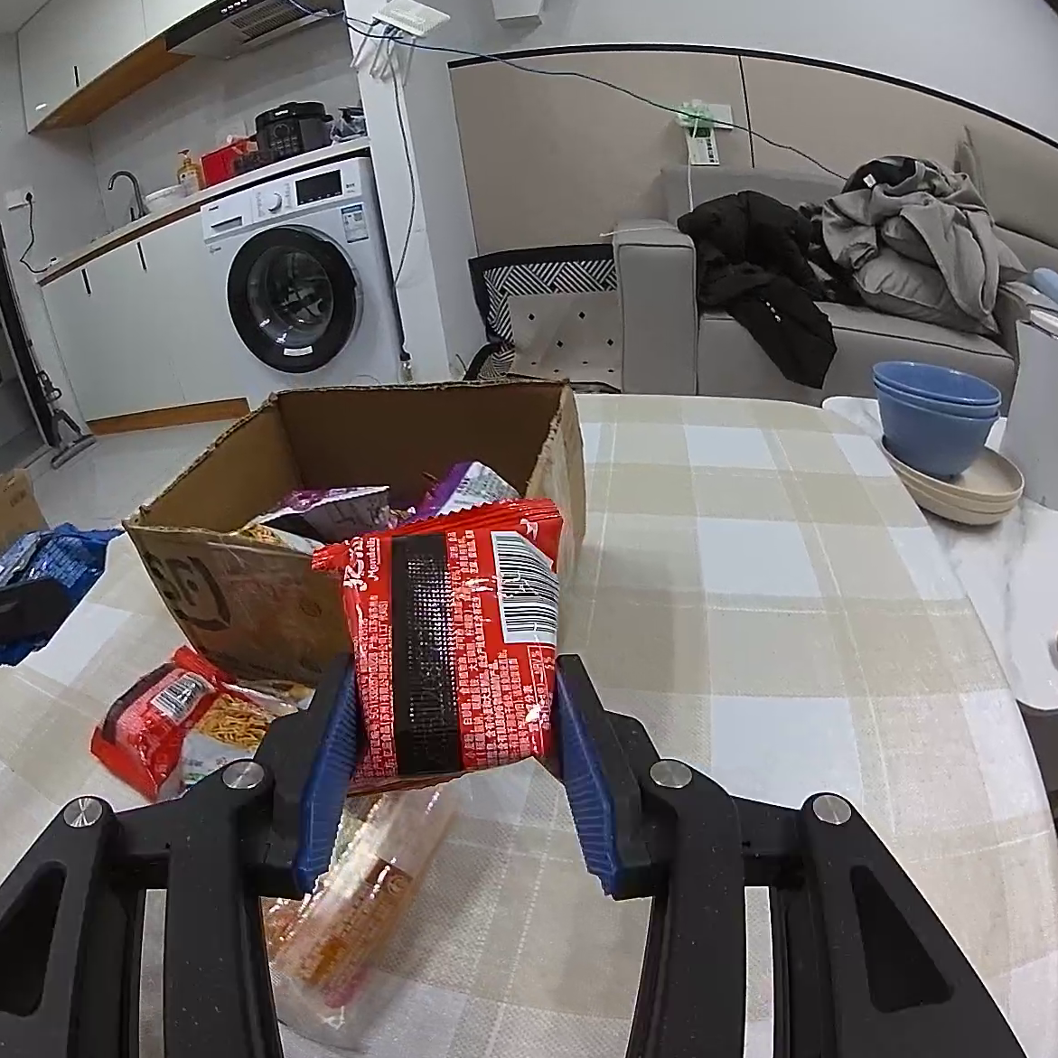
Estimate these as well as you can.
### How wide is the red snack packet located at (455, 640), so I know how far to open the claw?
4.3 centimetres.

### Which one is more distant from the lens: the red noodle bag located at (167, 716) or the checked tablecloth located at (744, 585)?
The checked tablecloth.

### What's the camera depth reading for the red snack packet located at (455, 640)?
11.3 centimetres.

